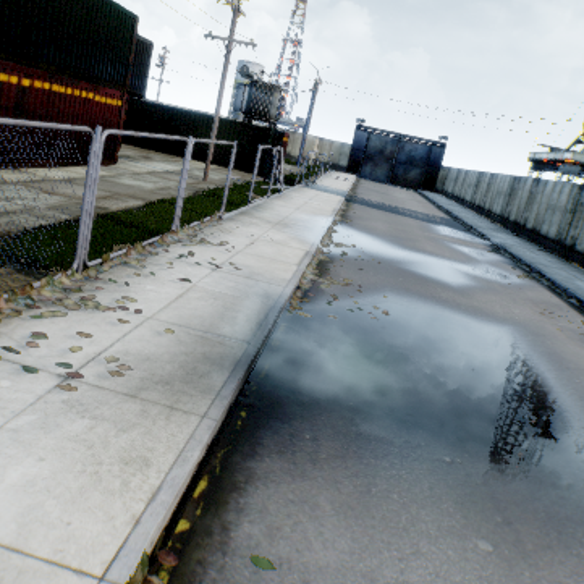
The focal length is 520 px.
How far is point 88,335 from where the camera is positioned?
18.7 ft

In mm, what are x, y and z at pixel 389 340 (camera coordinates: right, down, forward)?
(1572, 755, 8539)

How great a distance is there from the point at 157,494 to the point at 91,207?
476 centimetres

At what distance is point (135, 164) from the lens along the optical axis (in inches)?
915

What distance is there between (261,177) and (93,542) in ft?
95.9

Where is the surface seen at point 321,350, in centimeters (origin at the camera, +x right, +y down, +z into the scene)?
(41, 80, 751)

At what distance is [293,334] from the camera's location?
787 cm

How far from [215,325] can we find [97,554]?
3.92m

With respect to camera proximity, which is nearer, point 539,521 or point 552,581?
point 552,581

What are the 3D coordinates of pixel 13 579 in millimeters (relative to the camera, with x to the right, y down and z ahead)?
(-1505, 1539, 2932)

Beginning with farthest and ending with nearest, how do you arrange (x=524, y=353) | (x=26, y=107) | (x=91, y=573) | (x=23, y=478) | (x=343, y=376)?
1. (x=26, y=107)
2. (x=524, y=353)
3. (x=343, y=376)
4. (x=23, y=478)
5. (x=91, y=573)

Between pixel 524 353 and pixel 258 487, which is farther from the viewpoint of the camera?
pixel 524 353

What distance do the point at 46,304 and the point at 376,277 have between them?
26.7 ft

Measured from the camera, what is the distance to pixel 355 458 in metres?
5.12

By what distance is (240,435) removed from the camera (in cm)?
505

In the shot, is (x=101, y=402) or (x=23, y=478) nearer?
(x=23, y=478)

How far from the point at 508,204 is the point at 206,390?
33476mm

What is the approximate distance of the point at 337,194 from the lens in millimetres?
30605

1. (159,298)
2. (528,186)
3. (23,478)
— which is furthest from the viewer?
(528,186)

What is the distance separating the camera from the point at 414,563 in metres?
4.01

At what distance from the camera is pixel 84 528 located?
11.0 ft

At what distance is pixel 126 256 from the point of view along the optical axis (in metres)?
8.75

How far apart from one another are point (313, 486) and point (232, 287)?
4.66 meters
